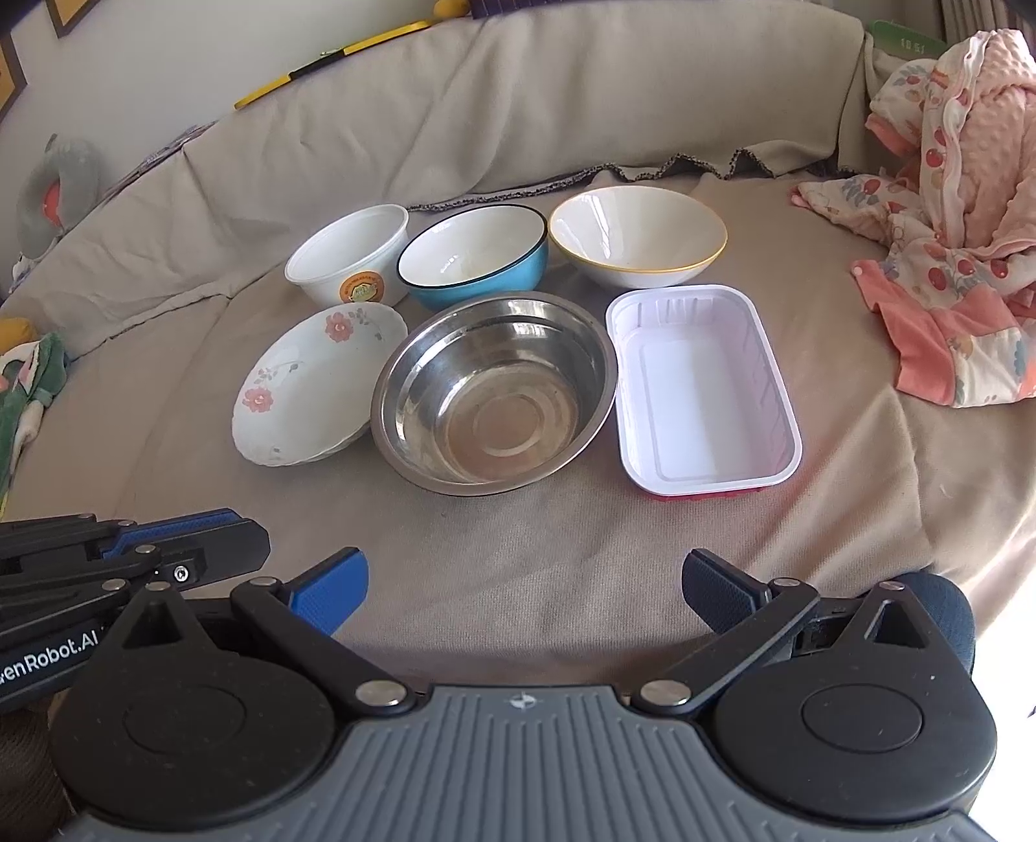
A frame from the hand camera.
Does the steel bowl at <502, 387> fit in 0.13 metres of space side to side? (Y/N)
N.
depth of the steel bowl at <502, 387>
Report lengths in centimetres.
38.2 centimetres.
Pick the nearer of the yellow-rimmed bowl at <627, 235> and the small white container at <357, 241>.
The yellow-rimmed bowl.
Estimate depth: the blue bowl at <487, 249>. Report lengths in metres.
0.446 metres.
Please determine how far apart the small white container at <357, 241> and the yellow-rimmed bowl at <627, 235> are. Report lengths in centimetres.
31.1 centimetres.
